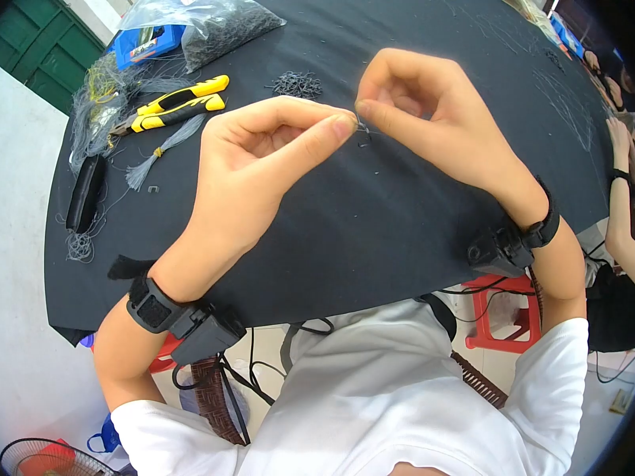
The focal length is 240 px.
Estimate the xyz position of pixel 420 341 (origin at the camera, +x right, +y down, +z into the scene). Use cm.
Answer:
(15.5, 15.2, 31.3)

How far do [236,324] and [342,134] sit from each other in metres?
0.152

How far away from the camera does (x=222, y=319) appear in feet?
0.536

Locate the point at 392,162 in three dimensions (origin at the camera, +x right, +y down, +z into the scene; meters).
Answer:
(0.070, -0.068, 0.208)

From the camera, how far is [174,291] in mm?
134

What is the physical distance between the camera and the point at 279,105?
114 mm

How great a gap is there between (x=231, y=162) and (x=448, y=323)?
0.404m

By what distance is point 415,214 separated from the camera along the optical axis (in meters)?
0.197

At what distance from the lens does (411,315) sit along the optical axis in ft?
1.088

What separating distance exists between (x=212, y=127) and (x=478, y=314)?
1.028 m

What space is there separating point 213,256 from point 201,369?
0.226 metres

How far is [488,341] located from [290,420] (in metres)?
0.923

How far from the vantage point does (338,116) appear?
11.4cm

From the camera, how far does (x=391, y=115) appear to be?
0.399 feet

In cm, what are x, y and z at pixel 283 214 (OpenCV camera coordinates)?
(-2.9, -2.0, 20.6)

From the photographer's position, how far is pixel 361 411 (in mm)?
181

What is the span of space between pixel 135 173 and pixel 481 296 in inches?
41.09

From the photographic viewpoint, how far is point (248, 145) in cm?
12.9
